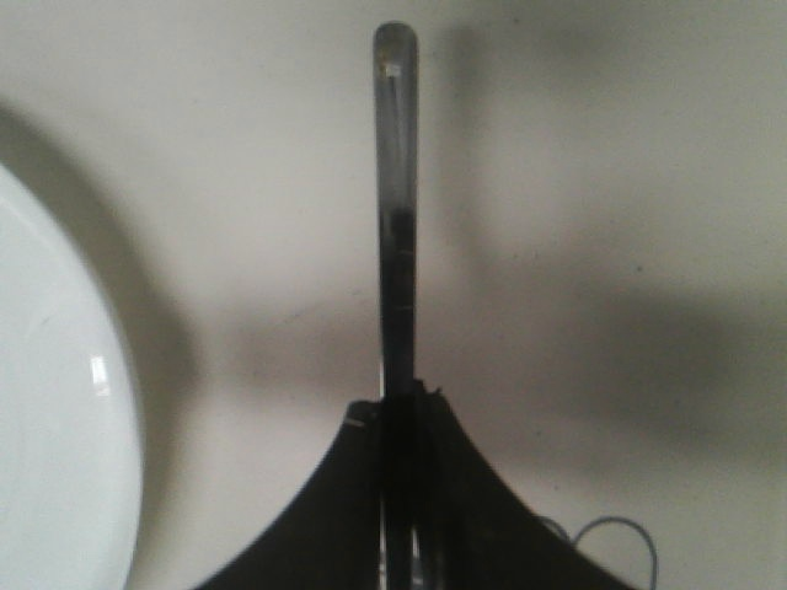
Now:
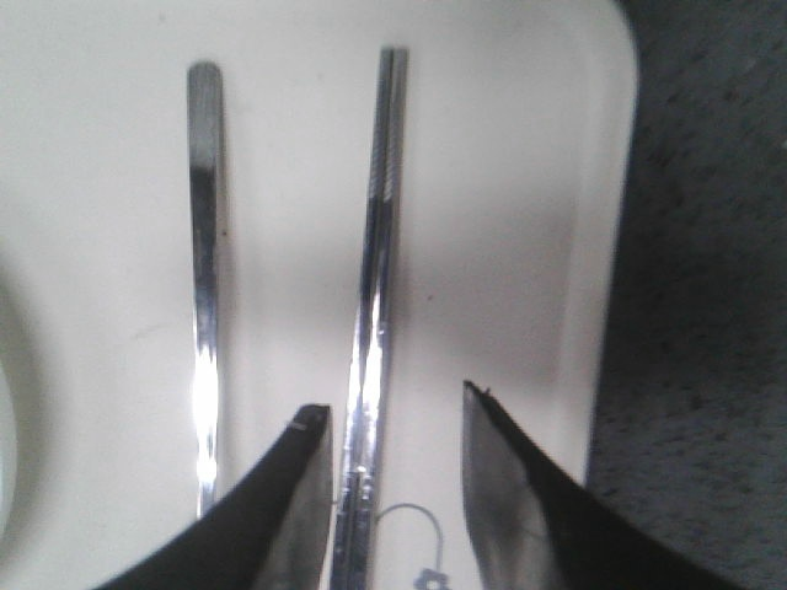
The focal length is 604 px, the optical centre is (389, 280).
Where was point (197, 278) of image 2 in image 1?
[380, 252]
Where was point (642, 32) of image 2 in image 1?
out of view
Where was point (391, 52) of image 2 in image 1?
out of view
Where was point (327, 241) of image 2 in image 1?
[532, 209]
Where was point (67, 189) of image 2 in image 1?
[236, 151]
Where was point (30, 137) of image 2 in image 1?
[196, 90]
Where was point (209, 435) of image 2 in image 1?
hidden
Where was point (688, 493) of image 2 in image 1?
out of view
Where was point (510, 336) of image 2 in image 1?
[743, 318]
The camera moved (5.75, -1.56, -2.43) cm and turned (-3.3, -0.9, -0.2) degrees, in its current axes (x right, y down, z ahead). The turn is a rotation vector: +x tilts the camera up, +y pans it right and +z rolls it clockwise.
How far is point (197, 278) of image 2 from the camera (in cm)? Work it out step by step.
In image 1: (380, 252)
Lens distortion: small
With the camera's turn undone = (380, 252) rotated by (3.3, 0.9, 0.2) degrees = (390, 217)
Shift in x = 390 - 197 = 193 px
Pixels from centre = 390 - 389 = 1 px
Depth = (focal length * move right - pixels from centre * move ahead) / shift = (604 * 5.75 - 1 * (-2.43)) / 193 = (3473 - (-2.43)) / 193 = 3475.43 / 193 = 18.0 cm
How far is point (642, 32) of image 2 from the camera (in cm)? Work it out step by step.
In image 1: out of view, so can't triangulate
Depth ≈ 16.8 cm
